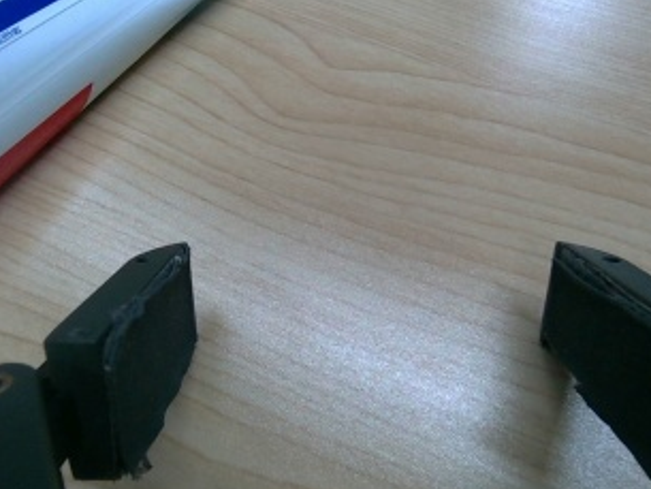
Next: the spot at pixel (353, 77) or the spot at pixel (67, 445), which is closer to the camera? spot at pixel (67, 445)
How far is the spot at pixel (99, 35) from where the picture was taken? Measure in m. Number only. 0.129
Please tell me the depth of the spot at pixel (252, 231) as seen from the camera. Measure in m. Number only. 0.119
